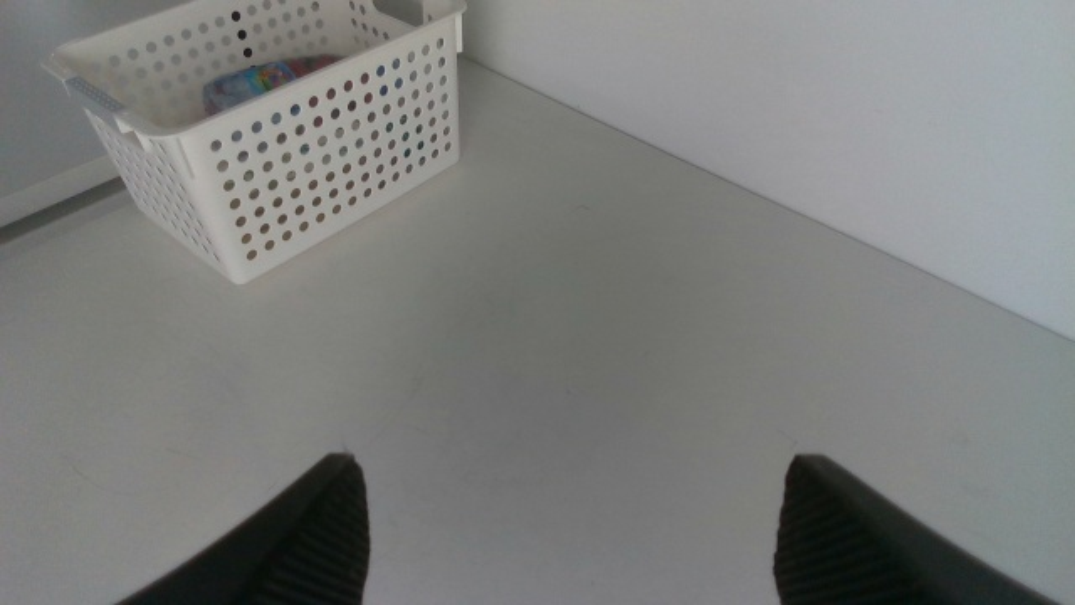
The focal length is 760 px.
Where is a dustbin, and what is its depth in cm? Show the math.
Location: (288, 152)
Edge pixels: (101, 142), (459, 142)
Size in pixels = 459 - 101 = 358 px
True size ≈ 28.0 cm
Depth = focal length * true size / size in pixels = 760 * 28.0 / 358 = 59.4 cm
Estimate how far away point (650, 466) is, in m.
0.460
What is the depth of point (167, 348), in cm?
54.4
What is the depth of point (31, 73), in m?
0.720
